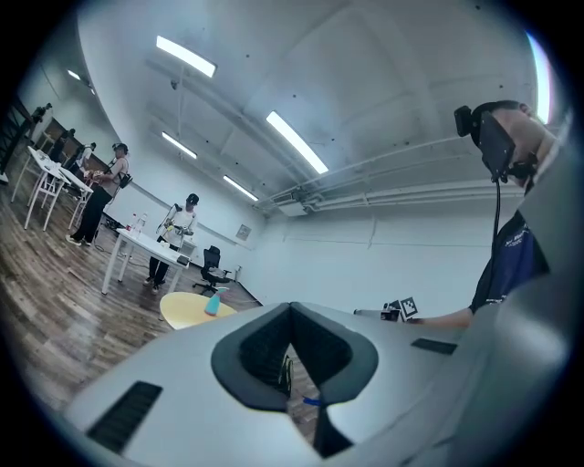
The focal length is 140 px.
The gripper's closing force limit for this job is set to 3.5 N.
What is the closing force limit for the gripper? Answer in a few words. 3.5 N
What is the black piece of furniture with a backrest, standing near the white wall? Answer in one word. Chair
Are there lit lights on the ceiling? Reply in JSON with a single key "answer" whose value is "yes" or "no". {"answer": "yes"}
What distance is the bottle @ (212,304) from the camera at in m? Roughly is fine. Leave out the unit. 0.8
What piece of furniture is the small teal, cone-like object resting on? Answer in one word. Table
